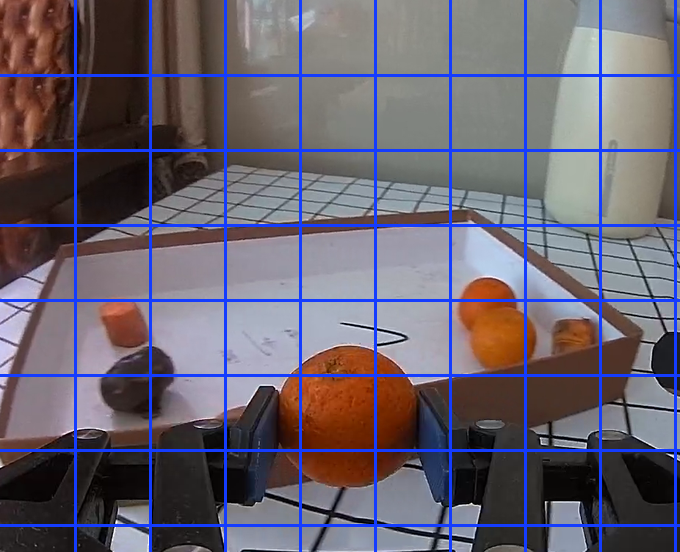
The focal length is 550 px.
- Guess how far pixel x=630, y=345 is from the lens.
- approximately 10.7 inches
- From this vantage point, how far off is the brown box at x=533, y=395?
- approximately 10.3 inches
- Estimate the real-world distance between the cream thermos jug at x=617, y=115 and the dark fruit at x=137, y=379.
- approximately 19.0 inches
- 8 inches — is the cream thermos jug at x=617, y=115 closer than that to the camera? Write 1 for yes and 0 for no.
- 0
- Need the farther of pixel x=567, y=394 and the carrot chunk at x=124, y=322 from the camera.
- the carrot chunk at x=124, y=322
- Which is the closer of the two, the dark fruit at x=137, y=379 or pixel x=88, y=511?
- pixel x=88, y=511
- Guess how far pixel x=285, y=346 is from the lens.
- approximately 13.4 inches
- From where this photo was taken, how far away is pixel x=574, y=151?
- approximately 20.3 inches
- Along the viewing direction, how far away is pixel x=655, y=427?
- approximately 10.4 inches
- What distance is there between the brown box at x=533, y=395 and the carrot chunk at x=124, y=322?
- approximately 9.6 inches
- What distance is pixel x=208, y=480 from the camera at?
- approximately 3.2 inches
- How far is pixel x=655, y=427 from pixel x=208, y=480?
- approximately 10.8 inches
